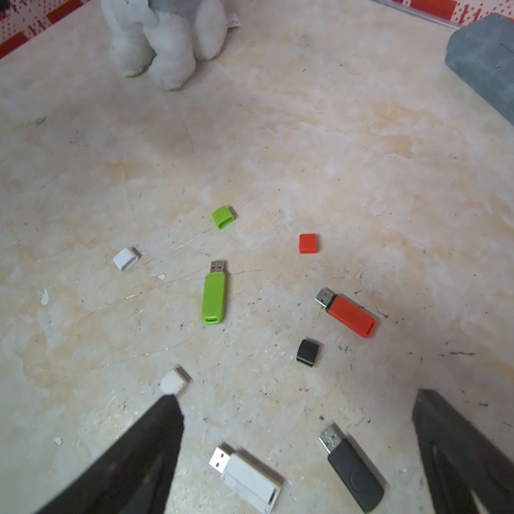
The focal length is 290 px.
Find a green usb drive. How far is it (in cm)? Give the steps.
Pixel: (216, 279)
Edge pixels: (211, 324), (216, 261)
Size in pixels = √((216 − 211)² + (324 − 261)²) = 63 px
Real size ≈ 5.6 cm
Depth = focal length × real size / size in pixels = 290 × 5.6 / 63 = 25.8 cm
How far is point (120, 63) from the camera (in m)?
0.395
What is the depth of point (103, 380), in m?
0.249
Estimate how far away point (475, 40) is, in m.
0.321
